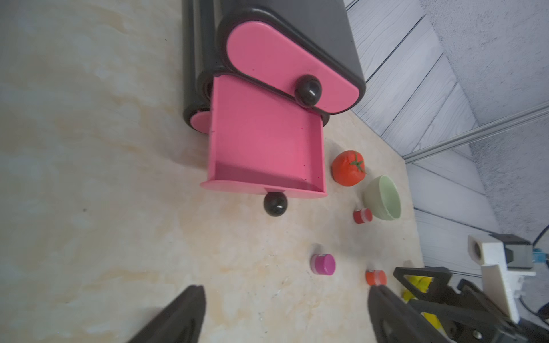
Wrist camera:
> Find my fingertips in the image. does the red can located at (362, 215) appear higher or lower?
Higher
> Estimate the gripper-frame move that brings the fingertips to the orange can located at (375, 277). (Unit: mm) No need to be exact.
212 millimeters right, 284 millimeters down, 226 millimeters forward
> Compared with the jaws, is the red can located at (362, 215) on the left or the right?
Right
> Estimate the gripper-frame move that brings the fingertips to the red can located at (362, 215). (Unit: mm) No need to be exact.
202 millimeters right, 197 millimeters down, 319 millimeters forward
